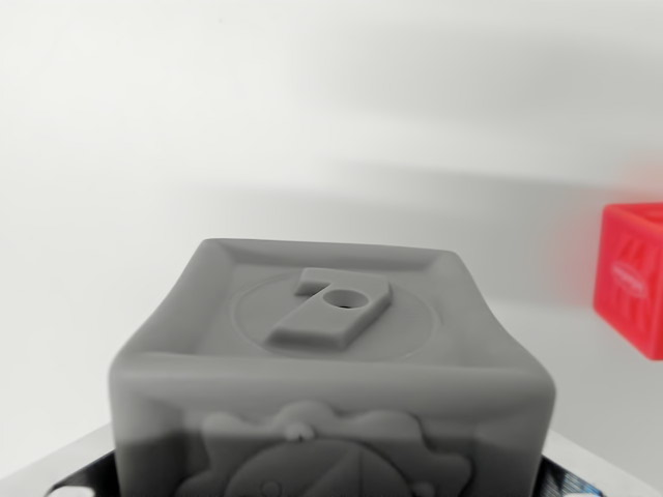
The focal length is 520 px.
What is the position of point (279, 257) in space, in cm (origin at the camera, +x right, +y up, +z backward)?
(-1.2, -0.1, -10.4)

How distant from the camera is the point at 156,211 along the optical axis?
0.247 meters

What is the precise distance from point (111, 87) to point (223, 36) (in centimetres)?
5.4

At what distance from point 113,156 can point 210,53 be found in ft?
0.212

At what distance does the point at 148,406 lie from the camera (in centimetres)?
6.9

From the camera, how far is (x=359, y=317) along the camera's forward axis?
8.4 cm

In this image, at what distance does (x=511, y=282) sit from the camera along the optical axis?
255mm

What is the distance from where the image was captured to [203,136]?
0.775 feet

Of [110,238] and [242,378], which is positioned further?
[110,238]

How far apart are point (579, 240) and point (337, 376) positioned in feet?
0.701

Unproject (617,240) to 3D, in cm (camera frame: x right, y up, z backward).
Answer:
(12.2, 0.4, -23.2)

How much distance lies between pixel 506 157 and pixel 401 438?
0.192 meters

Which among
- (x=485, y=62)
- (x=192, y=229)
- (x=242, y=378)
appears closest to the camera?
(x=242, y=378)

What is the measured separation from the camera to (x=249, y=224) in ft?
0.813

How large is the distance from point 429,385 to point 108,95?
21.5 cm

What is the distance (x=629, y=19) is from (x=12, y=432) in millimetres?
359

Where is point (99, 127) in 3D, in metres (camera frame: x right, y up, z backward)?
(-0.107, 0.055, -0.236)

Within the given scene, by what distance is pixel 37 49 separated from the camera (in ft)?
0.743

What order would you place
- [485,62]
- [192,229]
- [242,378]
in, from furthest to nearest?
[192,229], [485,62], [242,378]

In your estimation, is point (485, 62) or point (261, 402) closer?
point (261, 402)

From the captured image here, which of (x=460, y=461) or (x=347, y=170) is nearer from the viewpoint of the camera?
(x=460, y=461)

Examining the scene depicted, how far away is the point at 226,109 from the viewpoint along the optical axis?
0.764 feet

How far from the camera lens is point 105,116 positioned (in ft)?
0.769
